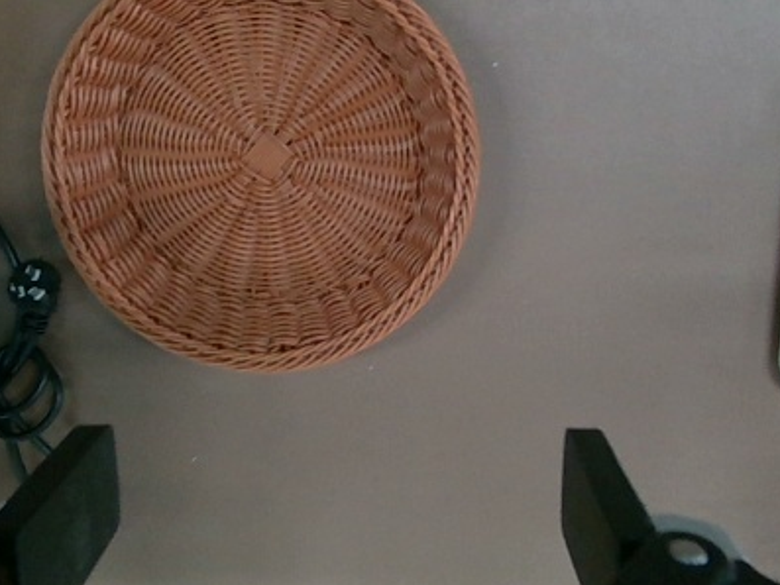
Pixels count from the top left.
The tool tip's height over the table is 40.8 centimeters.
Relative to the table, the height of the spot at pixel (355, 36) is 1.6 centimeters.
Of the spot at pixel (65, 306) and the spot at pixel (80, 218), the spot at pixel (80, 218) is higher.
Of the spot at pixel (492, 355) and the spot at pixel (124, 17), the spot at pixel (124, 17) is higher.
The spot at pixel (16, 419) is 1.9 centimeters above the table.
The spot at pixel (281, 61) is 1.5 centimeters above the table.
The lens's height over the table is 56.2 centimeters.
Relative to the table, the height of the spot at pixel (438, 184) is 3.4 centimeters.
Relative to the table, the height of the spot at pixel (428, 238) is 4.1 centimeters.
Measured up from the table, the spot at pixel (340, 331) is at 4.4 centimeters.
